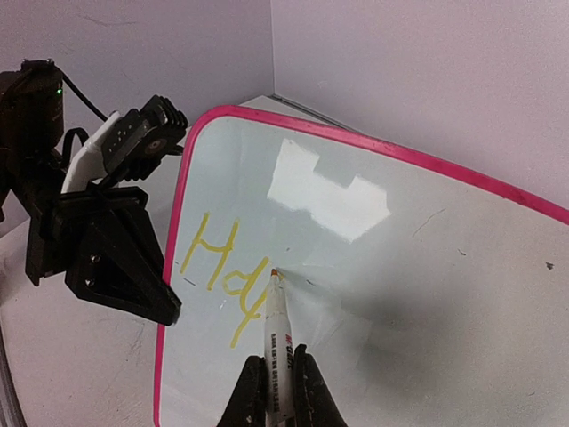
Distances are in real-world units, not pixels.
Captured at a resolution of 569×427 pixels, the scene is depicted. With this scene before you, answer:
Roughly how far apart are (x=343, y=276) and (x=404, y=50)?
18.52 inches

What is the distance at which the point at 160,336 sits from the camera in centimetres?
18.8

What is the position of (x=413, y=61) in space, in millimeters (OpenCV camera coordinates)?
(229, -257, 440)

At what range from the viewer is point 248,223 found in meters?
0.15

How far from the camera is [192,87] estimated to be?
60.7cm

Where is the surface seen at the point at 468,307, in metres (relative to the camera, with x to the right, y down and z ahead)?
(0.082, 0.040, 0.111)

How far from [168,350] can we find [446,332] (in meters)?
0.17

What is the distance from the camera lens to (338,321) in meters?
0.14

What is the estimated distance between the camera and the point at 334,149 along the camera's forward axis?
0.13 m

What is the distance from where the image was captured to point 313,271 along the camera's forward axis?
0.455 feet

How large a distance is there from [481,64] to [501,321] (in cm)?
41.6

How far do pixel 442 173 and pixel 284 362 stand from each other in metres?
0.09

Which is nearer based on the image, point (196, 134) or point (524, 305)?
point (524, 305)

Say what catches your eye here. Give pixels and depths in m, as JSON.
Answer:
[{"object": "white marker", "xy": [276, 338], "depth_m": 0.094}]

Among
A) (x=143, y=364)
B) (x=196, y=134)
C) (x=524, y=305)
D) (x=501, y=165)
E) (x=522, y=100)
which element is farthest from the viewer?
(x=501, y=165)

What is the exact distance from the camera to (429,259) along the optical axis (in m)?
0.12

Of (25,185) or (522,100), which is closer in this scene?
(25,185)

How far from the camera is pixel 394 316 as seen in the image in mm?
125
